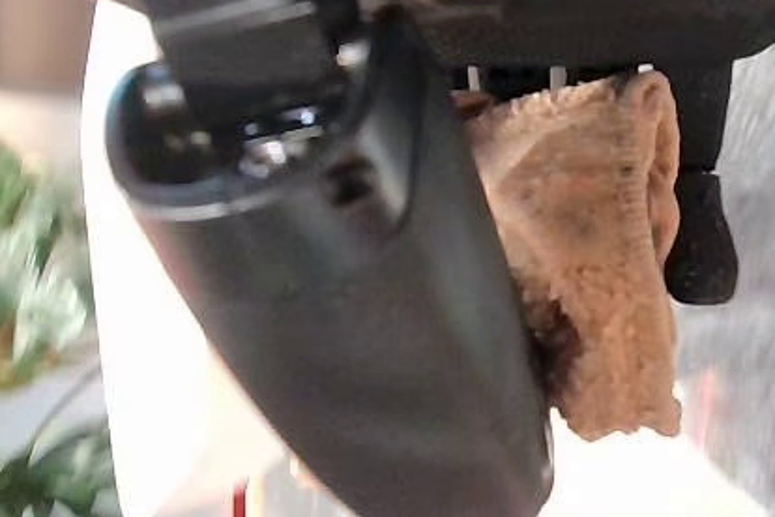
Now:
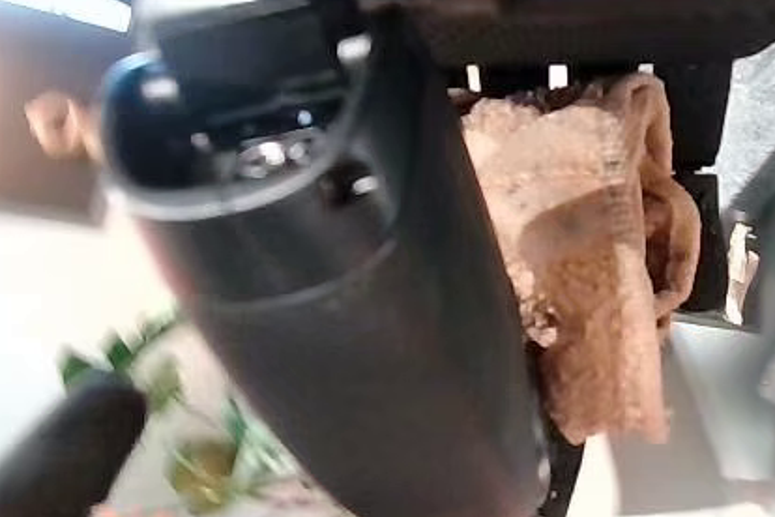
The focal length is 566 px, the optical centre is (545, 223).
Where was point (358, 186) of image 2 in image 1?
moved
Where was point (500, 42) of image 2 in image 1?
on the gripper
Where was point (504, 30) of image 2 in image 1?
on the gripper
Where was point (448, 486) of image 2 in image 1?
on the gripper
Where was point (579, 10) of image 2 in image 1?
on the gripper
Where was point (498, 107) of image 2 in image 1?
moved
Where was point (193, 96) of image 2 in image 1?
on the gripper
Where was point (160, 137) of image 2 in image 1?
on the gripper
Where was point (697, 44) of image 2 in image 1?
on the gripper
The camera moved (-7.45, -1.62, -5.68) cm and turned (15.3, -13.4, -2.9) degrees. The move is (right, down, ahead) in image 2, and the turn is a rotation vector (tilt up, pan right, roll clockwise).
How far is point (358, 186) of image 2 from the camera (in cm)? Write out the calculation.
Match in image 1: it moved, so can't triangulate
Estimated depth ≈ 5.5 cm
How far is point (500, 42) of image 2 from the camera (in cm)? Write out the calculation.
Match in image 1: it moves with the camera, so can't triangulate
Estimated depth ≈ 7.3 cm
